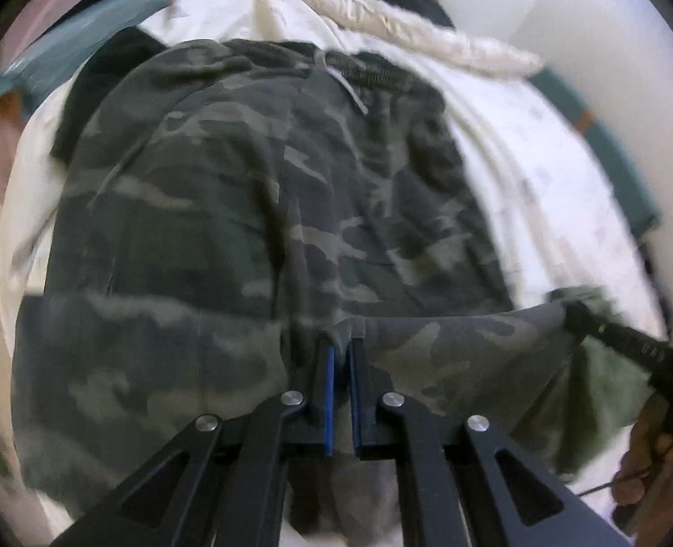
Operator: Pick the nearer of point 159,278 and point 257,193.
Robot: Point 159,278
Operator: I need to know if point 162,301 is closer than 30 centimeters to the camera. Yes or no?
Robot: Yes
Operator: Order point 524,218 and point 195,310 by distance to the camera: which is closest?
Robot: Point 195,310
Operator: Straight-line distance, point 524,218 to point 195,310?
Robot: 44.4 centimeters
